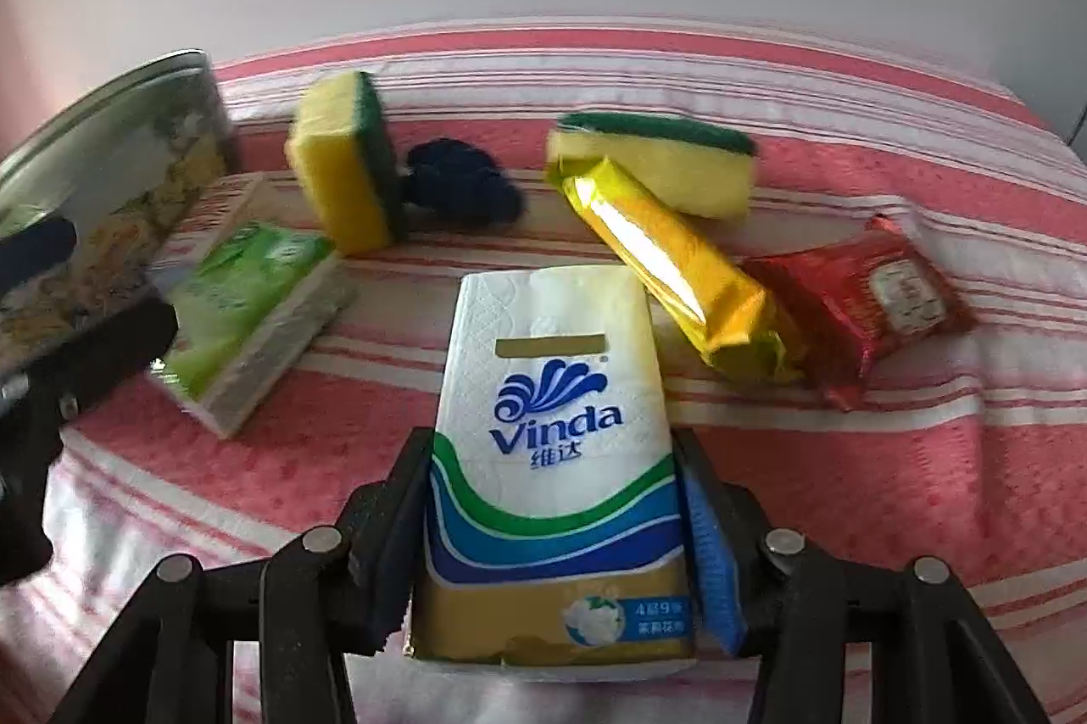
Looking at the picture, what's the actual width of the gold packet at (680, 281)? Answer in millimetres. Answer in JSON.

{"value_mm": 21}

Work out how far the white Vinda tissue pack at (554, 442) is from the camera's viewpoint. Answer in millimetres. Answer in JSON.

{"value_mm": 103}

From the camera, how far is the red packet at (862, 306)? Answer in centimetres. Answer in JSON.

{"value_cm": 12.3}

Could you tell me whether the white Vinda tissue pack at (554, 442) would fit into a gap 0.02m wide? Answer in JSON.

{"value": false}

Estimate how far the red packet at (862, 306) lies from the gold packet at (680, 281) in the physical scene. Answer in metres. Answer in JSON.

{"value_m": 0.054}

